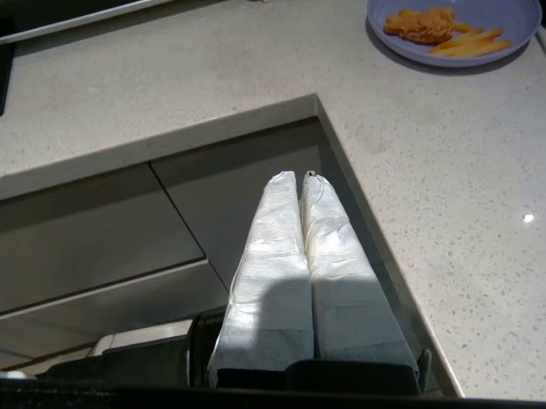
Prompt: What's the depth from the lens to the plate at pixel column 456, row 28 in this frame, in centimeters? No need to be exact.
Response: It's roughly 46 cm from the lens.

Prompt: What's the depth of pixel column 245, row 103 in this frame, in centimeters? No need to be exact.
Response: It's roughly 43 cm from the lens.

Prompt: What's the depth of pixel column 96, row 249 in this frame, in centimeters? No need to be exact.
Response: It's roughly 61 cm from the lens.

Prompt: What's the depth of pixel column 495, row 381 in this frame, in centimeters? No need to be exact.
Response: It's roughly 27 cm from the lens.

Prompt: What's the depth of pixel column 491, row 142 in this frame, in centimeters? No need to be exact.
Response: It's roughly 38 cm from the lens.

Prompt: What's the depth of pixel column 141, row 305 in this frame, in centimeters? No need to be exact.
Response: It's roughly 84 cm from the lens.

